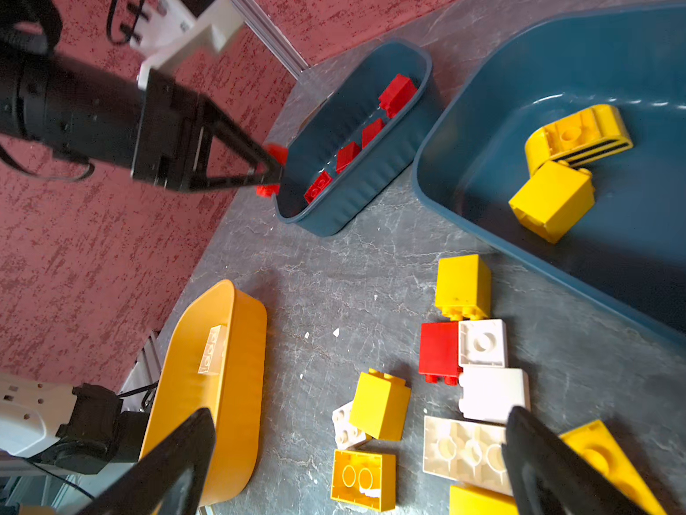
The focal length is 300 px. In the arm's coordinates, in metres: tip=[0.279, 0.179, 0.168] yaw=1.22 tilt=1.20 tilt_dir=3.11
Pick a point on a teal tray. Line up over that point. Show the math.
Teal tray: at (362, 192)
Spot straight below the gripper: (490, 453)
Gap right in the image ~ -0.078 m
Gap up in the image ~ 0.253 m
Image right, in the arm's axes = (cos(yaw), sin(yaw)) = (cos(1.22), sin(1.22)) = (0.344, 0.939)
Image up, in the arm's axes = (-sin(yaw), cos(yaw)) = (-0.939, 0.344)
Move = gap right * image right + gap up * image up = -0.078 * (0.344, 0.939) + 0.253 * (-0.939, 0.344) = (-0.264, 0.014) m
Target = tip + move = (0.279, 0.179) + (-0.264, 0.014) = (0.015, 0.193) m
Distance to move = sqrt((-0.264)**2 + 0.014**2) = 0.264 m
Lined up already (within 0.02 m)? 0.264 >= 0.02, so no
